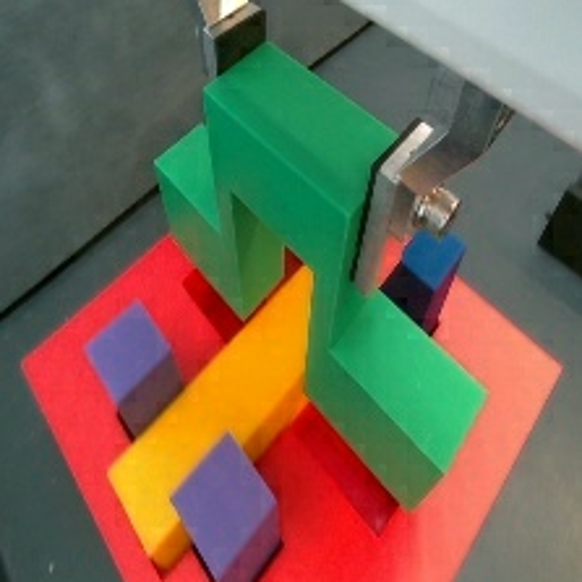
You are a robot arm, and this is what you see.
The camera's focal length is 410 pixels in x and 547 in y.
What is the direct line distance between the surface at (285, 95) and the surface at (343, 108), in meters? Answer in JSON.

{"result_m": 0.020}

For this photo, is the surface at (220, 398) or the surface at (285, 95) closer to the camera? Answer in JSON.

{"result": "surface at (285, 95)"}

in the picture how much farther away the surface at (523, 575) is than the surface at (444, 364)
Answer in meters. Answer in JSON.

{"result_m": 0.082}

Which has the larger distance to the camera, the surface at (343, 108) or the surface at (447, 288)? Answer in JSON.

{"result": "surface at (447, 288)"}

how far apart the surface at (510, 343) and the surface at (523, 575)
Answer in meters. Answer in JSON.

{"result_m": 0.101}

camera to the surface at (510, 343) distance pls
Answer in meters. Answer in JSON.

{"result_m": 0.250}

